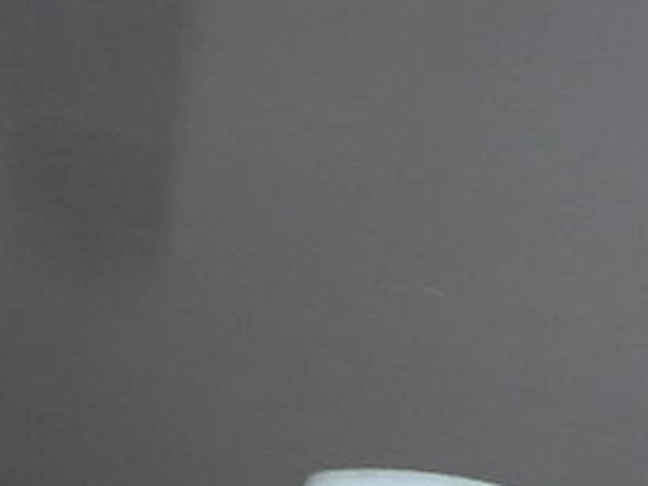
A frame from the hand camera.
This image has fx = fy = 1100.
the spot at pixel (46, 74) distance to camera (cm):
31.5
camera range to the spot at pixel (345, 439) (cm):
31.8
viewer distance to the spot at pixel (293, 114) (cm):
31.4
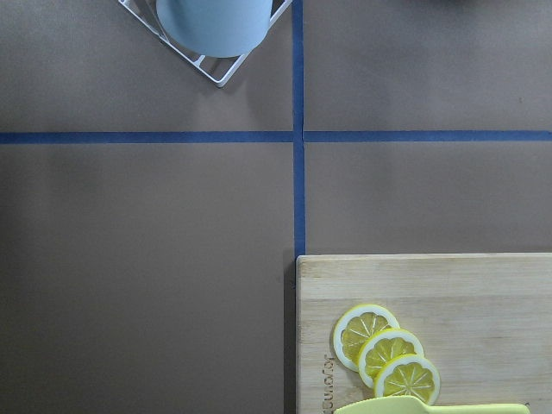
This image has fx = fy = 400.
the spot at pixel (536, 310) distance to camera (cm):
35.4
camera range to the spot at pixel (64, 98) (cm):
34.3
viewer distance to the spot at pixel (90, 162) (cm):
34.5
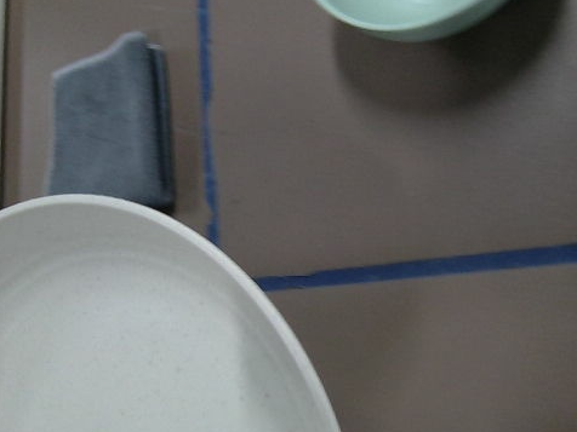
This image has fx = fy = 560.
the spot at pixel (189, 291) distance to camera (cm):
18.1
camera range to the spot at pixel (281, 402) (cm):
16.8
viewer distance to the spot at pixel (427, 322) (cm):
31.0
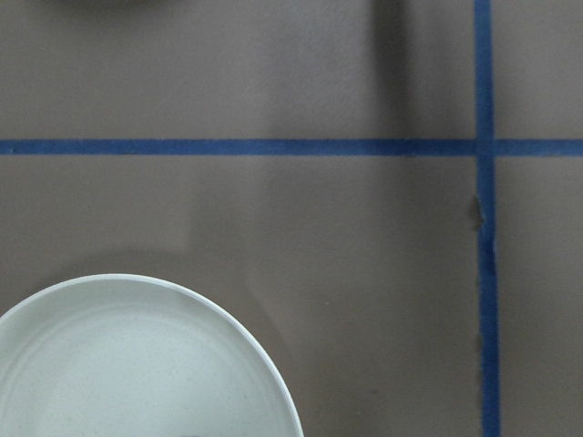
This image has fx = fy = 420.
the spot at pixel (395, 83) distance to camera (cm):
25.0
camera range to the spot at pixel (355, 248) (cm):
24.5
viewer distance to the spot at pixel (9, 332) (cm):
23.9
